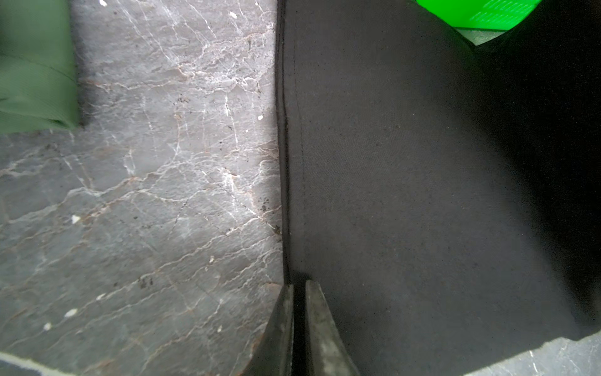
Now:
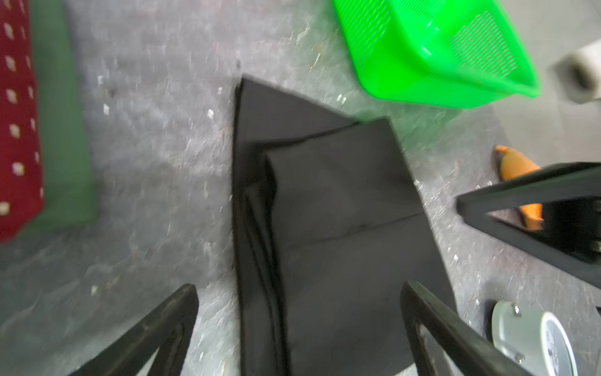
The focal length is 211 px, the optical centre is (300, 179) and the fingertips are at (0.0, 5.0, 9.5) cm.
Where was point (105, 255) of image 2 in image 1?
[91, 178]
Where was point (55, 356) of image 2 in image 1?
[19, 302]
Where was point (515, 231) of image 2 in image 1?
out of view
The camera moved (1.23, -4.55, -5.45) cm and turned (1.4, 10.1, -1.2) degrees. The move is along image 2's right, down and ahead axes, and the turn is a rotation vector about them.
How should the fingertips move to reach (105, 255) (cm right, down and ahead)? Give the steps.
In image 1: (91, 178)
Lens distortion: small
Corrected for the turn = (91, 178) rotated by (-1.4, -10.1, 1.2) degrees = (1, 178)
Shift in x = 1 - 105 = -104 px
Pixels from centre = 1 - 300 = -299 px
Depth = (focal length * move right - pixels from centre * move ahead) / shift = (211 * 1.23 - (-299) * (-5.45)) / (-104) = (259.53 - 1629.55) / (-104) = -1370.02 / (-104) = 13.2 cm
Right of the camera: about -12.3 cm
Down from the camera: about 4.5 cm
From the fingertips = (right, down, depth) - fingertips = (-12.3, 4.5, 13.2) - (0.0, 5.0, 9.5) = (-12.3, -0.5, 3.7) cm
If I closed now, would that point be between the fingertips? no
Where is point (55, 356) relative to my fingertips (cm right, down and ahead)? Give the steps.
In image 1: (19, 302)
Lens distortion: small
Corrected for the turn = (19, 302) rotated by (-1.4, -10.1, 1.2) degrees = (-129, 344)
Shift in x = -129 - 55 = -184 px
Pixels from centre = -129 - 300 = -429 px
Depth = (focal length * move right - pixels from centre * move ahead) / shift = (211 * 1.23 - (-429) * (-5.45)) / (-184) = (259.53 - 2338.05) / (-184) = -2078.52 / (-184) = 11.3 cm
Right of the camera: about -13.1 cm
Down from the camera: about 8.9 cm
From the fingertips = (right, down, depth) - fingertips = (-13.1, 8.9, 11.3) - (0.0, 5.0, 9.5) = (-13.1, 3.9, 1.8) cm
If I closed now, would that point be between the fingertips? no
